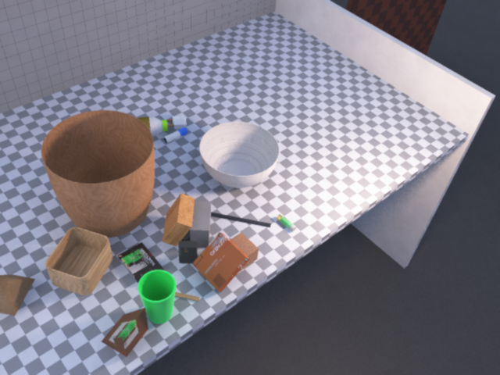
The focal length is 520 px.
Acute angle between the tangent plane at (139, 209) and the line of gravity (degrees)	9 deg
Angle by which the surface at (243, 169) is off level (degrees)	0 deg
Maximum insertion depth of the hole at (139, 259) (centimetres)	0.5 centimetres
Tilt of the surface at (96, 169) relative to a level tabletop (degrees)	78 deg
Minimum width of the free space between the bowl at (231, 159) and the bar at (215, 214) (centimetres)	6.8 centimetres
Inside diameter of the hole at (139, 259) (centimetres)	2.9 centimetres
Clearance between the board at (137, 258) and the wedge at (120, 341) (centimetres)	6.9 centimetres
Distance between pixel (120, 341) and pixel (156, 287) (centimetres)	12.5 centimetres
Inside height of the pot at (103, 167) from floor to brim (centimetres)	19.3 centimetres
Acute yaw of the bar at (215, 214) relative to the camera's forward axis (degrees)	84 deg
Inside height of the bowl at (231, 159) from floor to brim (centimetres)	8.7 centimetres
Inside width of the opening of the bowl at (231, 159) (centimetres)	18.5 centimetres
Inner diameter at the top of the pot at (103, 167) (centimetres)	21.5 centimetres
